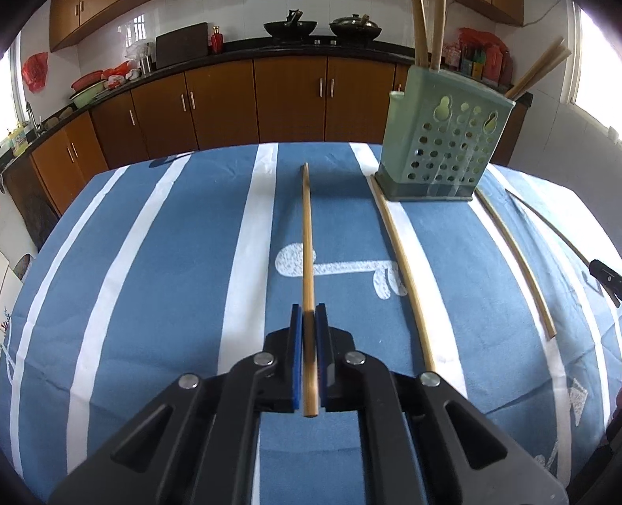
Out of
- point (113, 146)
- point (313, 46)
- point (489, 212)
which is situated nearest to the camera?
point (489, 212)

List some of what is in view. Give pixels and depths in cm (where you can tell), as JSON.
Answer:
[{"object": "green holder", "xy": [440, 153], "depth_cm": 20.0}, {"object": "striped cloth", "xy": [151, 271], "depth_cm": 17.3}, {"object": "chopstick", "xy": [307, 239]}]

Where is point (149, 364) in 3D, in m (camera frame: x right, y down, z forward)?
(-0.107, 0.075, 0.123)

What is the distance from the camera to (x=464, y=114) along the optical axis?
0.163 metres

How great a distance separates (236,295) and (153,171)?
25.7 centimetres

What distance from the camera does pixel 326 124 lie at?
123.5cm

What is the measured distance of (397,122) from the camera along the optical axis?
0.639 feet

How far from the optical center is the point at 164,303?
0.155m

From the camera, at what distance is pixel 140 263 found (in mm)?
178

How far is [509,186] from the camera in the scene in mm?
298

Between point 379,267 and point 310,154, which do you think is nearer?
point 379,267

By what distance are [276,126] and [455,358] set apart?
4.488 ft

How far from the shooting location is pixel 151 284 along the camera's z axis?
0.165 m

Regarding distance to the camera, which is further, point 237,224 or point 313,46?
point 313,46

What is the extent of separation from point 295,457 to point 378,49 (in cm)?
196.7

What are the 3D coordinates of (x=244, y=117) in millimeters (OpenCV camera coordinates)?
(-363, -741, 1149)

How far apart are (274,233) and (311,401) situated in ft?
0.474

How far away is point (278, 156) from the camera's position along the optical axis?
0.972ft
